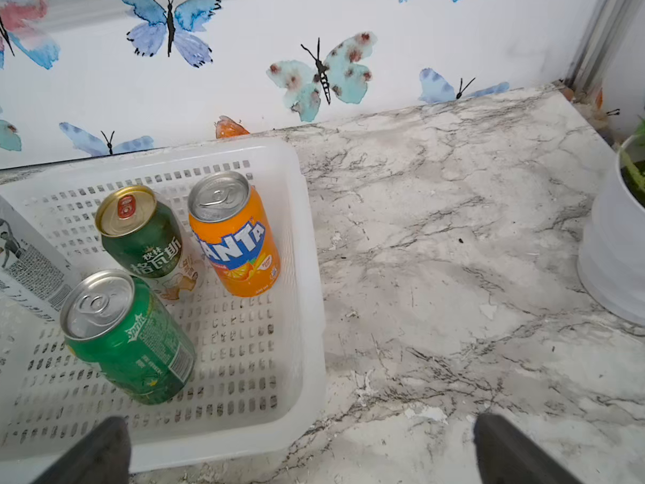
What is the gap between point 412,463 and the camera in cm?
28.1

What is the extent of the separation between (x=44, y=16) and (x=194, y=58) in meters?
0.184

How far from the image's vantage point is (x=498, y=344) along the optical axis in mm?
330

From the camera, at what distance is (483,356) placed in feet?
1.068

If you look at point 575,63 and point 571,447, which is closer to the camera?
point 571,447

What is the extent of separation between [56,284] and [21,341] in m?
0.070

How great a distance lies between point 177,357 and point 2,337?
19.2cm

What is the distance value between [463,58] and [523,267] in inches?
11.40

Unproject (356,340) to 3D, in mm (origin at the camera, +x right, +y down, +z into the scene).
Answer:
(30, 85, 339)

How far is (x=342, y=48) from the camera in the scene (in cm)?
47.7

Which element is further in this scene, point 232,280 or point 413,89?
point 413,89

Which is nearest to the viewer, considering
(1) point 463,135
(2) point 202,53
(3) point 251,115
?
(2) point 202,53

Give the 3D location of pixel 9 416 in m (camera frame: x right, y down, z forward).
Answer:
(-0.286, 0.148, 0.307)

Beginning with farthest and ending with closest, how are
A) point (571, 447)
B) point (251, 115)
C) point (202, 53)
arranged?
point (251, 115) → point (202, 53) → point (571, 447)

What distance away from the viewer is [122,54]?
452 millimetres

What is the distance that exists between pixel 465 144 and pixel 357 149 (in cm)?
13.7

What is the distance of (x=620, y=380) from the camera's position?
0.309m

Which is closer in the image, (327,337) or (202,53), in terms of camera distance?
(327,337)

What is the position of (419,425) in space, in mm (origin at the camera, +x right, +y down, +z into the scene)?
(76, 136, 297)

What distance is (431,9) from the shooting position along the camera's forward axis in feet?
1.506

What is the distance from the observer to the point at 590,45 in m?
0.512

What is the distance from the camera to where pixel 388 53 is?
487 millimetres

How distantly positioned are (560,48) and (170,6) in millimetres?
519
